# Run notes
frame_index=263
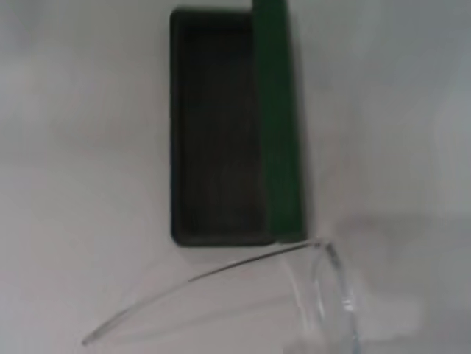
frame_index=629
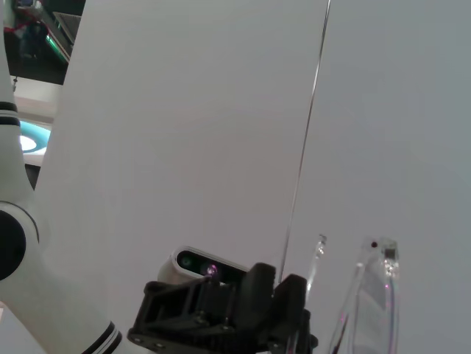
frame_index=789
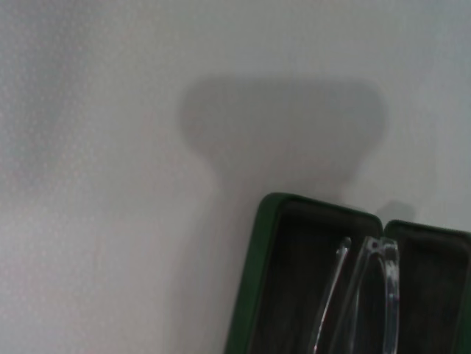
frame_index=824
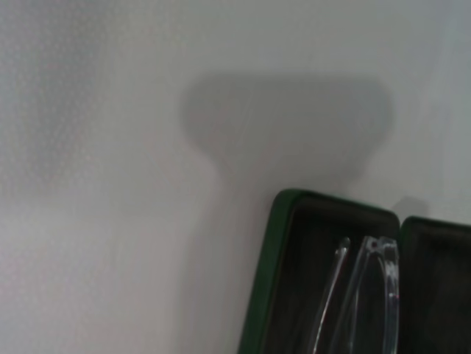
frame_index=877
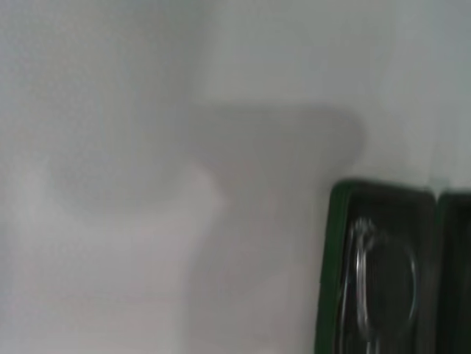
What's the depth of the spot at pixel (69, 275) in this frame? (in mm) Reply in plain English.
Somewhere near 207 mm.

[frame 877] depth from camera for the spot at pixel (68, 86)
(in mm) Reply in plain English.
Looks like 208 mm.

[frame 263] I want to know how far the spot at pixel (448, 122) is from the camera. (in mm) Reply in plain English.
Estimated at 318 mm.

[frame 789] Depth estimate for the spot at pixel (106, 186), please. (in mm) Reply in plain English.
The camera is 182 mm from the spot at pixel (106, 186).

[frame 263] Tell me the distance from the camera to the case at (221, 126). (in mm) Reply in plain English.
It's about 293 mm away.

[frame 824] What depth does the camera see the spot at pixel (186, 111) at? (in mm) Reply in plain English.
Roughly 190 mm from the viewpoint.

